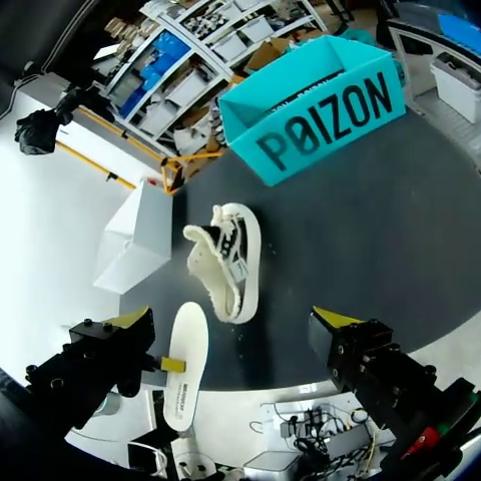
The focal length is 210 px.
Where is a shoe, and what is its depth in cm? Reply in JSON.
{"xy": [229, 261], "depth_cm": 37.2}
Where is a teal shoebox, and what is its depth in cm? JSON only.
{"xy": [322, 114], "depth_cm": 32.1}
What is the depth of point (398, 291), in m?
0.234
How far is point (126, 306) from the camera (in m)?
0.748
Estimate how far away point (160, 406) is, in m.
1.265
